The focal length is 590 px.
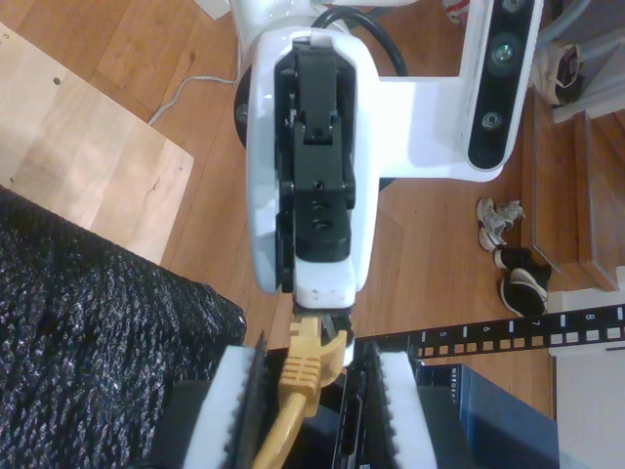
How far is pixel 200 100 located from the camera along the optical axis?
1816 mm

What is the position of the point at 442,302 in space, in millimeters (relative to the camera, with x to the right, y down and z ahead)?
(531, 302, 2569)

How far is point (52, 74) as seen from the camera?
0.627 meters

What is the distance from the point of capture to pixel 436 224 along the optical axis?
2651 millimetres

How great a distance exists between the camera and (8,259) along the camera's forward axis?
46.5 cm

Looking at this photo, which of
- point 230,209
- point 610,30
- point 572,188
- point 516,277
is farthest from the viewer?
point 610,30

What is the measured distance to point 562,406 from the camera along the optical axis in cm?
304.4

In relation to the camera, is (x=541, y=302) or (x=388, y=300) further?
(x=541, y=302)

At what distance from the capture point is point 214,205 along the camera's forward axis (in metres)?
1.776

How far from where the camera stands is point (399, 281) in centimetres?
235.4

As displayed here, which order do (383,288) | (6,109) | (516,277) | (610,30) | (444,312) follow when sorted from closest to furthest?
(6,109) → (383,288) → (444,312) → (516,277) → (610,30)

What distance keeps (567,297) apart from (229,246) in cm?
218.8

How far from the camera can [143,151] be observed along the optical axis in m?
0.699

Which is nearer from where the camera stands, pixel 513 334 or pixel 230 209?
pixel 513 334

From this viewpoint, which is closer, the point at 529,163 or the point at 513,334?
the point at 513,334

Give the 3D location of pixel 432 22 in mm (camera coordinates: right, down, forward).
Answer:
(573, -1068, 3051)

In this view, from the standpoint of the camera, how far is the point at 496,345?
526mm

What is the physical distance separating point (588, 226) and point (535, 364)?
76.2 cm

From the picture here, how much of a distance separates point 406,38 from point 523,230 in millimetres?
1112

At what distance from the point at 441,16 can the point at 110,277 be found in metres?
2.996

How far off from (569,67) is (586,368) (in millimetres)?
1821

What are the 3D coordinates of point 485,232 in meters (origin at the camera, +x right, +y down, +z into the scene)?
(0.819, -0.002, 2.943)

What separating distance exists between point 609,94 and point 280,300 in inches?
107.07
